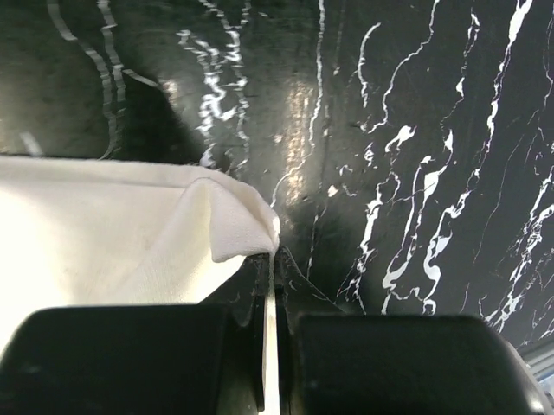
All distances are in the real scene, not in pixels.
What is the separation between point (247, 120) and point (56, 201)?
86mm

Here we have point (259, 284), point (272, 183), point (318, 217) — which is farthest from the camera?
point (318, 217)

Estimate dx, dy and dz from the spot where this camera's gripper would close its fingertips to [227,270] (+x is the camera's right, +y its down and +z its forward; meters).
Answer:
(-0.022, 0.008, 0.008)

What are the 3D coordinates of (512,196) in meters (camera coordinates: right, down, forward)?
(0.196, -0.012, 0.278)

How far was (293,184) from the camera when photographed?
0.596 ft

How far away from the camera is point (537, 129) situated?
25.4 centimetres

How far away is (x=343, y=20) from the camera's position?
0.156m

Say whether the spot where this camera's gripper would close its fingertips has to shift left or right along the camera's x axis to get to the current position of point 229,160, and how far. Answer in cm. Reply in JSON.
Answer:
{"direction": "left", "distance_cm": 2.1}

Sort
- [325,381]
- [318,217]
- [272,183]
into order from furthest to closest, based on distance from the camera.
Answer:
[318,217] > [272,183] > [325,381]

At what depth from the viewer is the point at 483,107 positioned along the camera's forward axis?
22.0 centimetres

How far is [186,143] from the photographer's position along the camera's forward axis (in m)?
0.149

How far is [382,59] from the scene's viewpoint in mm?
173

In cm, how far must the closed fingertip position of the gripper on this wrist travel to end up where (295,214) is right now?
4.7

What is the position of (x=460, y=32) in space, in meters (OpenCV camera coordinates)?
(0.102, -0.100, 0.187)

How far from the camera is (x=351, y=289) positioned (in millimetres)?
239

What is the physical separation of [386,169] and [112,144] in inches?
5.91

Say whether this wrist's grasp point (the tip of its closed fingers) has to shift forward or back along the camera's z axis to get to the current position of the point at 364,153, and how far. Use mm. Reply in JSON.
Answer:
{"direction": "forward", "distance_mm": 44}

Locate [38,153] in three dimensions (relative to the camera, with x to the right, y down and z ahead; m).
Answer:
(-0.091, -0.022, 0.127)

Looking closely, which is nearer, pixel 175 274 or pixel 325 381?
pixel 325 381

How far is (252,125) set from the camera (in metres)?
0.159

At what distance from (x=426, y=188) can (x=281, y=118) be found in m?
0.123

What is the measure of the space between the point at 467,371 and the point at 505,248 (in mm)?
339

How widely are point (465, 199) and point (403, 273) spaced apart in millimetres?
72

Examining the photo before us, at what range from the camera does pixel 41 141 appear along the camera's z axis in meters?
0.126

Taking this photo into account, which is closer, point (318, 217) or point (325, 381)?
point (325, 381)

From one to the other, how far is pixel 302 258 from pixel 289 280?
0.106m

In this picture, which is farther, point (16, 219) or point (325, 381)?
point (16, 219)
